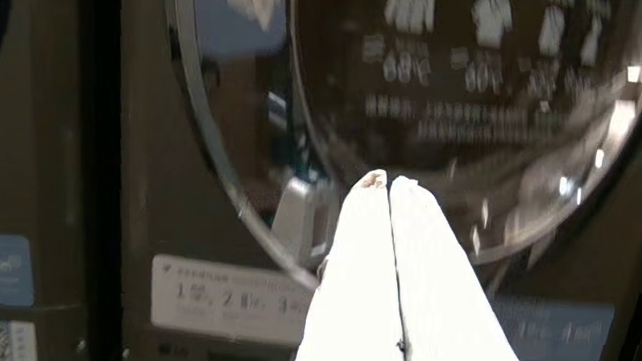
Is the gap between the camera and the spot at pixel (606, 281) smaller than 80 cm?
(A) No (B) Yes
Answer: (B) Yes
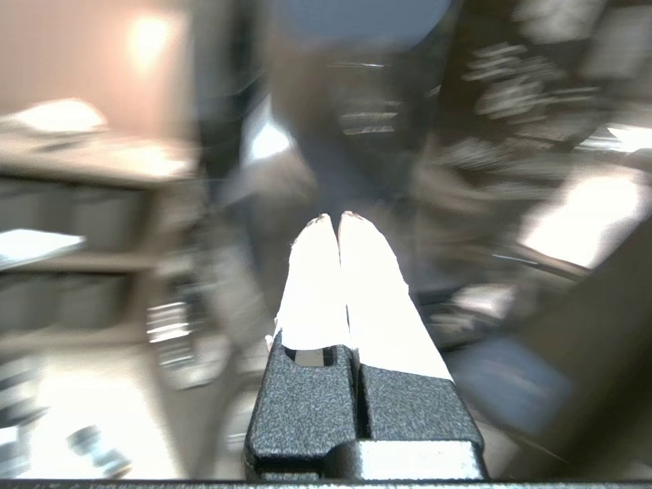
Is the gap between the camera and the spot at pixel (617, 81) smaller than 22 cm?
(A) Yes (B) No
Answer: (B) No
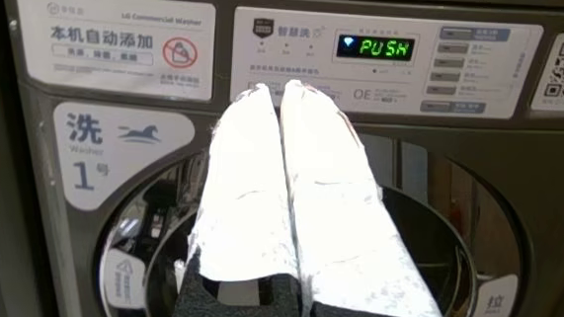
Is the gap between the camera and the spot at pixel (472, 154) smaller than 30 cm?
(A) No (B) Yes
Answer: (A) No
